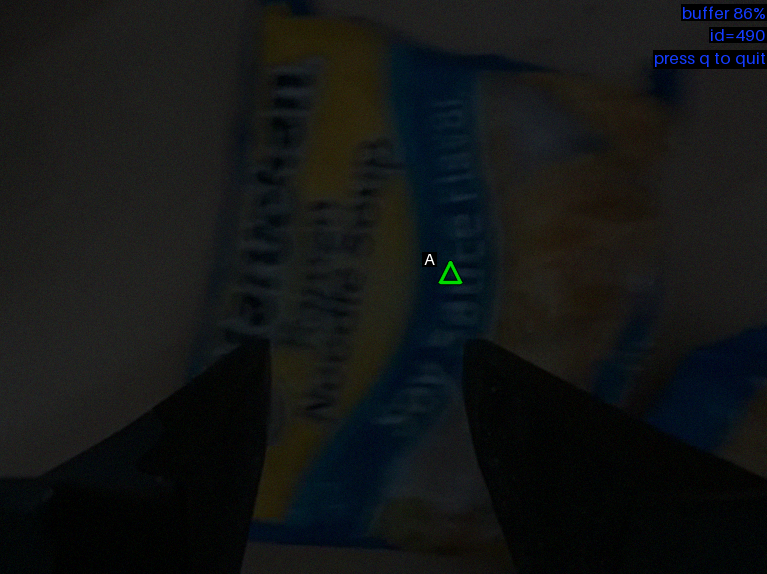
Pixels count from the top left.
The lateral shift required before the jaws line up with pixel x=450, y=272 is 0.9 inches right.
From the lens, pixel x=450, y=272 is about 5.5 inches away.
